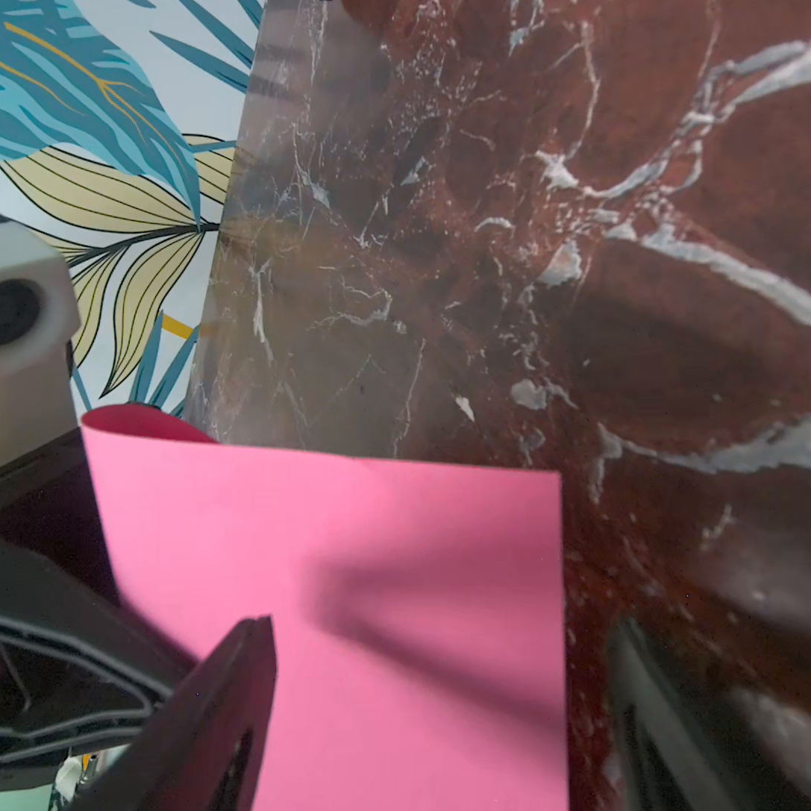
the paper at [399, 564] sideways correction:
Left: 0.3 inches.
the paper at [399, 564] vertical displacement from gripper boresight, wrist camera:
Up: 0.7 inches.
